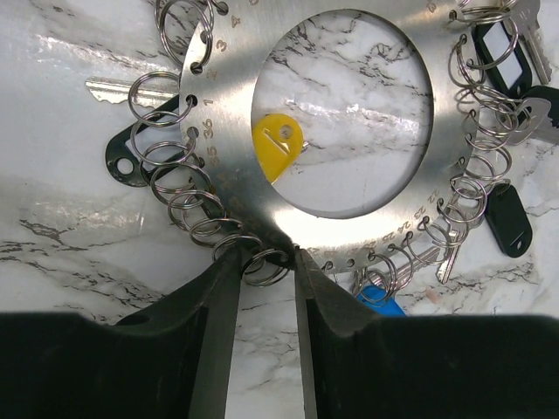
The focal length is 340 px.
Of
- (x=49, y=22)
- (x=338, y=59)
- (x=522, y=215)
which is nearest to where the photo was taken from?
(x=49, y=22)

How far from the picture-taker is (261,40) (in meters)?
0.13

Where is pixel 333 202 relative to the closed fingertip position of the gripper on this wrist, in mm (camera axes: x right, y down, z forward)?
(30, -24, 10)

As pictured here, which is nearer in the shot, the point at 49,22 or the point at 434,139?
the point at 49,22

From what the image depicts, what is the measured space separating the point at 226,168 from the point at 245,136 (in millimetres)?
15

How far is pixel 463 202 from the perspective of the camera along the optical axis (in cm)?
17.9

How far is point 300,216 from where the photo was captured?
0.499 ft

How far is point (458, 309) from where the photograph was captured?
196 millimetres

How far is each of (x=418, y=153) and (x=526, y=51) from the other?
0.07 metres

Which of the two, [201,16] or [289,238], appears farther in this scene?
[289,238]

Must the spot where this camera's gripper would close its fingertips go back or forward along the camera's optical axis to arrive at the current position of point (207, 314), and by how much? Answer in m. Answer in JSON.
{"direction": "back", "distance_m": 0.068}

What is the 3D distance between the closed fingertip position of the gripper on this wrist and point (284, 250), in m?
0.009

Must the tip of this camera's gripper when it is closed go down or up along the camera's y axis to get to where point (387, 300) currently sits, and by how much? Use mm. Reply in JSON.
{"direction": "down", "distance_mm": 26}

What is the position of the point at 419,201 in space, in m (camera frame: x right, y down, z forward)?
(0.069, -0.006, 0.170)

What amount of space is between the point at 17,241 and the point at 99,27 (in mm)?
85

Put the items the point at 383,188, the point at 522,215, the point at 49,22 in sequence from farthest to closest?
the point at 522,215
the point at 383,188
the point at 49,22

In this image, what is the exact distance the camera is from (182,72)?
0.12m

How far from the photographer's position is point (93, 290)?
0.462ft

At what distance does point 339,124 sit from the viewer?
0.15 m

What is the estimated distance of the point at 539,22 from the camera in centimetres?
16.6

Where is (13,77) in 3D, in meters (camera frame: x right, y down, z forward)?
(-0.093, -0.047, 0.117)

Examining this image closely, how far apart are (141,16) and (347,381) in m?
0.14

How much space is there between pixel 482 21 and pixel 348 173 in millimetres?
93

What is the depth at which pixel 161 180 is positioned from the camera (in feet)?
0.45

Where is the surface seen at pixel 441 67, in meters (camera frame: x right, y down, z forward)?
(0.074, -0.068, 0.157)

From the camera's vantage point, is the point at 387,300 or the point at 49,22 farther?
the point at 387,300

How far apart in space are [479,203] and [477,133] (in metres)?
0.04
